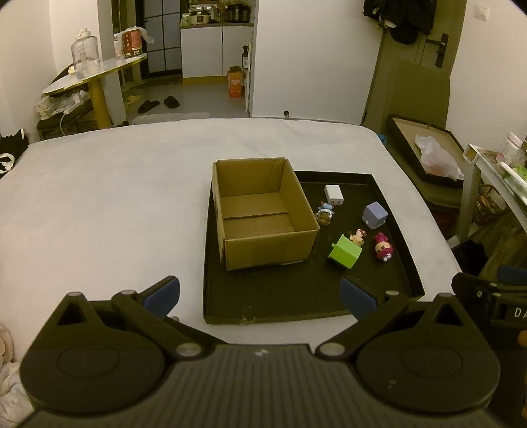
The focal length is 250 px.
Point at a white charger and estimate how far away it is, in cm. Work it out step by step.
Position in the image: (333, 195)
Edges: (330, 184), (337, 205)
Size in the image = √((337 - 330)² + (205 - 184)²) = 22 px
True size ≈ 5.1 cm
Distance = focal length · true size / size in the image = 250 · 5.1 / 22 = 58.0 cm
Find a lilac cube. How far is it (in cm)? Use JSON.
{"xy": [374, 215], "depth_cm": 47.4}
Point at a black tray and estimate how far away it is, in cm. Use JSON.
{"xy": [280, 296], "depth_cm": 38.8}
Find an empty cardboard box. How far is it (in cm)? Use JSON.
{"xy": [263, 211], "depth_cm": 49.7}
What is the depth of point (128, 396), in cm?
3.8
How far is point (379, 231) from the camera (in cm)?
49.7
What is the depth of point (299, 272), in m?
0.421
